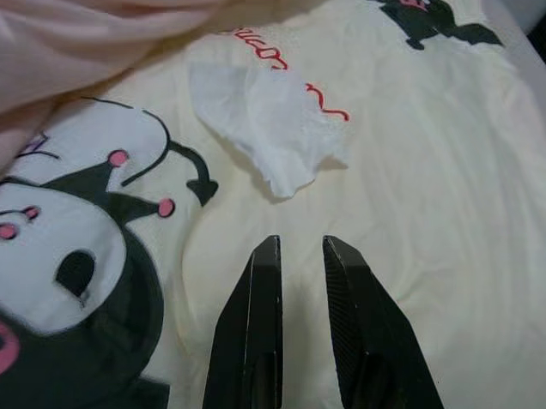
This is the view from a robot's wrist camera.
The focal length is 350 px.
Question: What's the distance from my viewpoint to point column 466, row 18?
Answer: Point column 466, row 18 sits 16.5 in from the camera.

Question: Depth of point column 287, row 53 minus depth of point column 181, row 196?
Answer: With point column 181, row 196 set to zero depth, point column 287, row 53 sits at 3.3 in.

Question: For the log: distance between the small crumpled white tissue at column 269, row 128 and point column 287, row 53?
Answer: The segment joining the small crumpled white tissue at column 269, row 128 and point column 287, row 53 has a length of 3.8 in.

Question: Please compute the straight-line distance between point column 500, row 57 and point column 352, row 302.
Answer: distance from point column 500, row 57 to point column 352, row 302 is roughly 15.9 in

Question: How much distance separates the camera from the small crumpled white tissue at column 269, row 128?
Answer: Looking through the camera, the small crumpled white tissue at column 269, row 128 is about 9.5 in away.

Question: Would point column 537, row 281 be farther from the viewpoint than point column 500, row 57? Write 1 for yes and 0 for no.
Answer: 0

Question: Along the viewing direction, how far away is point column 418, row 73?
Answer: The picture puts point column 418, row 73 at a depth of 11.9 in.

